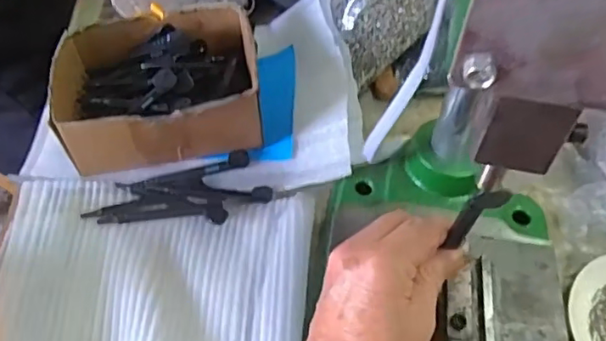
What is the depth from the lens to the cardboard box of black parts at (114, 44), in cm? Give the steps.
Edge pixels: (48, 105), (257, 70)
Actual size across the view ~ 18.3 cm
Apparent size = sqrt((257 - 48)**2 + (105 - 70)**2) = 212 px
Focal length ~ 580 px
Depth = focal length * actual size / apparent size = 580 * 18.3 / 212 = 50.1 cm
